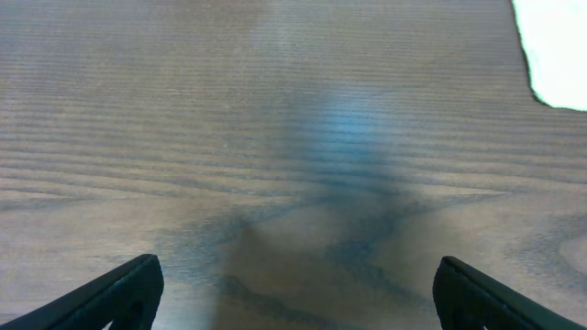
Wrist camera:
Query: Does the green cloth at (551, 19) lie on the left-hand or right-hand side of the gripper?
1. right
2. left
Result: 1
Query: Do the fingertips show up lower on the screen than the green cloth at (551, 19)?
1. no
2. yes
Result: 2
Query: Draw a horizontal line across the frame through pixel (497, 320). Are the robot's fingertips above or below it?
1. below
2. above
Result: 2
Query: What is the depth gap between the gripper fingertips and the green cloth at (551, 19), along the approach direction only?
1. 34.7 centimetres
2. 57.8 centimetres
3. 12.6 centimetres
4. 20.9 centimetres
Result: 4
